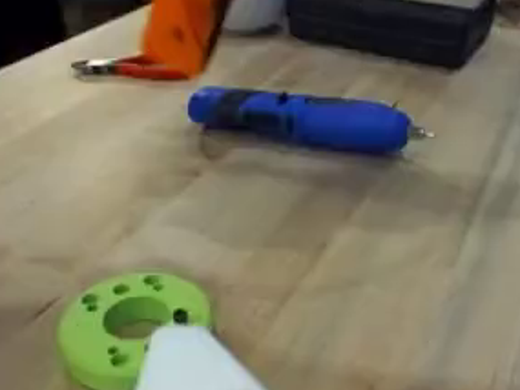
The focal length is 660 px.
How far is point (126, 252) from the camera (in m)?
0.473
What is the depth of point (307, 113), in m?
0.588
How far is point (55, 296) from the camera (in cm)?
43.1
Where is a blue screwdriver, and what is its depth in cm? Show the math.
Location: (340, 124)
Edges: (188, 109), (427, 133)
Apparent size = √((427 - 188)² + (133 - 109)²) = 240 px
Real size ≈ 22.9 cm
Distance = focal length × real size / apparent size = 660 × 22.9 / 240 = 63.0 cm
